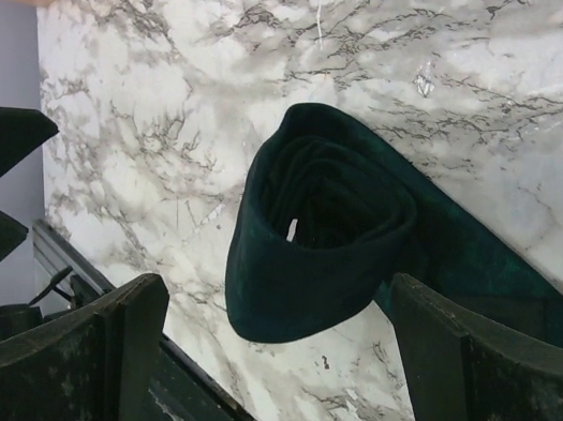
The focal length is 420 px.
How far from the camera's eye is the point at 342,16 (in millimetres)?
242

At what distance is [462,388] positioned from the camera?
0.082m

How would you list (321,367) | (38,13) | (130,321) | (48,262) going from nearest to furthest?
(130,321) < (321,367) < (38,13) < (48,262)

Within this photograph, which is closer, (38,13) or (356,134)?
(356,134)

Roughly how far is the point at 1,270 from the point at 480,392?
83.7 cm

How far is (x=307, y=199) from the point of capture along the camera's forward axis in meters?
0.233

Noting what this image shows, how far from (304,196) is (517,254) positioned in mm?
108

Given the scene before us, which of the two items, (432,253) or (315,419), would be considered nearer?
(432,253)

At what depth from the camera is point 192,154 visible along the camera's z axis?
1.200 feet

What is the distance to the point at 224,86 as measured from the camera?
1.063ft

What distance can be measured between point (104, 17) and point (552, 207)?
1.515 ft

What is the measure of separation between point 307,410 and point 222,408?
119mm

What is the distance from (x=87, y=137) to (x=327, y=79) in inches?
15.05

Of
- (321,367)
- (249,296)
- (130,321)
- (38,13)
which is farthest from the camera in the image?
(38,13)

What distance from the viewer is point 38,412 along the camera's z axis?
0.075 m

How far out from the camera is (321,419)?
289 mm

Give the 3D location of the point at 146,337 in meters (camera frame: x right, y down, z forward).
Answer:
(-0.041, 0.039, 0.128)

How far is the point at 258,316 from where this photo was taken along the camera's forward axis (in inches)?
6.77

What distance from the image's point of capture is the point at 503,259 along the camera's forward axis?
187 millimetres

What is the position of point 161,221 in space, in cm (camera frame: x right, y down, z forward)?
(-11.9, 1.1, 41.8)

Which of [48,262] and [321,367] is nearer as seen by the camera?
[321,367]

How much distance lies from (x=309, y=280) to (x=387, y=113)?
0.369ft

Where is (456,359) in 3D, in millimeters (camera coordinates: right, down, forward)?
(37, 31, 86)
